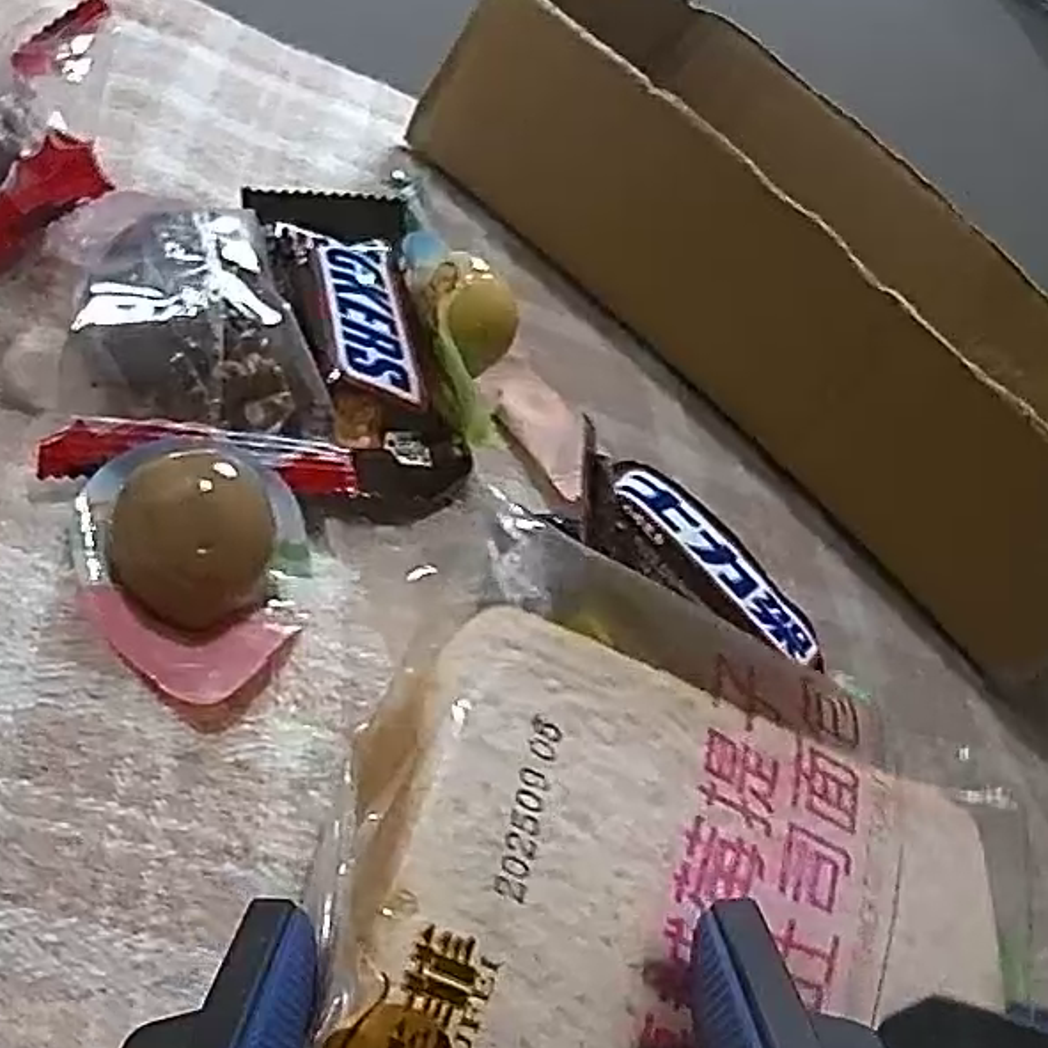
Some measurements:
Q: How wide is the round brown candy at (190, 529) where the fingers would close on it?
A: 26 millimetres
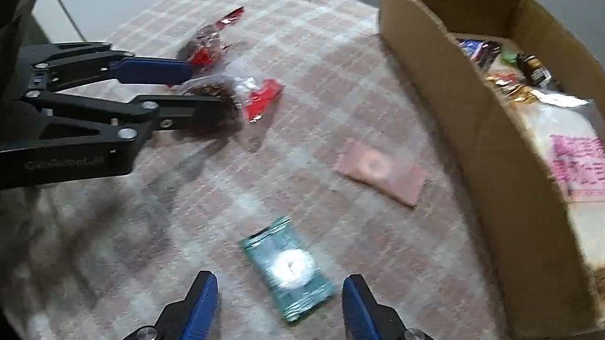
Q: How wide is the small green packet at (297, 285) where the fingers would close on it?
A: 24 millimetres
